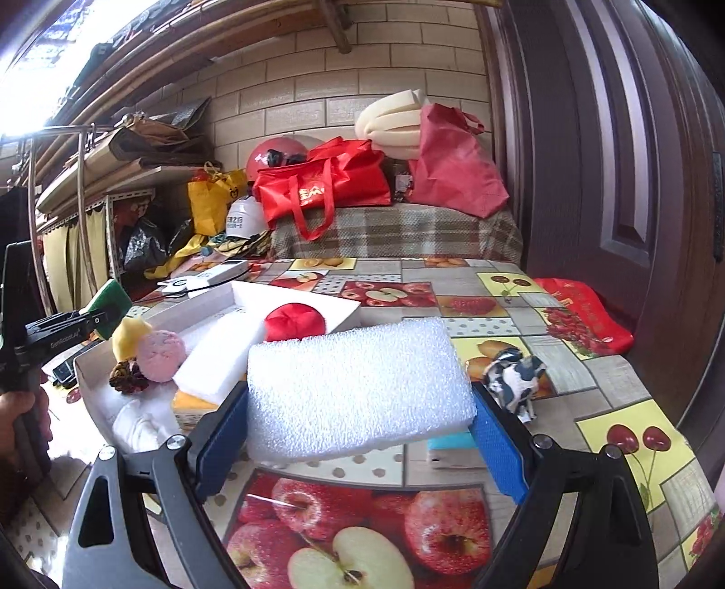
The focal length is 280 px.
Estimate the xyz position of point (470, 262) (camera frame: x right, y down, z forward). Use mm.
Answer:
(257, -106, 612)

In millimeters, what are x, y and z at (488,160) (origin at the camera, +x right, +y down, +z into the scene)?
(356, -409, 641)

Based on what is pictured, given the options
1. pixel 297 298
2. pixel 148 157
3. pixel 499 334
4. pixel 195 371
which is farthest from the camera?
pixel 148 157

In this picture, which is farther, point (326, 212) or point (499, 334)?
point (326, 212)

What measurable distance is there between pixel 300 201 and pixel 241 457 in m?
0.70

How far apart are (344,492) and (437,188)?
0.72 m

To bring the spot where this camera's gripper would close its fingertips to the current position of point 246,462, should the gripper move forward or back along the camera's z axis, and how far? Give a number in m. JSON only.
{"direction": "forward", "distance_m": 0.044}

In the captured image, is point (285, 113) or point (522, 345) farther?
point (285, 113)

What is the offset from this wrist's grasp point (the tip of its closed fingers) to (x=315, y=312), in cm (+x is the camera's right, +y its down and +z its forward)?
(-4.9, -3.1, 17.1)

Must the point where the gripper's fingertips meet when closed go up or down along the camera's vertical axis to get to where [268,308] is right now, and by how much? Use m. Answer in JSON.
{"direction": "up", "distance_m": 0.036}

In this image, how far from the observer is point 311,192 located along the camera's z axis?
72.8cm

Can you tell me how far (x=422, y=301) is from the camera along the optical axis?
43.5 cm

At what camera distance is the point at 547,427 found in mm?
183

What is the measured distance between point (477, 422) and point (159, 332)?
32.2cm

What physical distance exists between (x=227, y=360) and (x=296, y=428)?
0.13 metres

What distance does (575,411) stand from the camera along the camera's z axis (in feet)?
0.62

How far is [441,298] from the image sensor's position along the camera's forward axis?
0.44 metres

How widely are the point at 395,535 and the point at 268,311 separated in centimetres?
35.3

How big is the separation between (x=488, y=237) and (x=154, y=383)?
2.494 ft

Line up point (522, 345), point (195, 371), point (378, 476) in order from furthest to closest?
point (522, 345)
point (195, 371)
point (378, 476)

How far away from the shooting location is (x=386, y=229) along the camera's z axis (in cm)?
75.4

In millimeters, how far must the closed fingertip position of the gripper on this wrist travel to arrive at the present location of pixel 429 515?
100

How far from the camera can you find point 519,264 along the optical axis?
2.337 ft

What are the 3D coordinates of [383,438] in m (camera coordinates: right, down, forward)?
(0.009, 0.048, 0.094)

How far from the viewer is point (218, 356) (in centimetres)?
19.9

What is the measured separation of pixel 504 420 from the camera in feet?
0.26
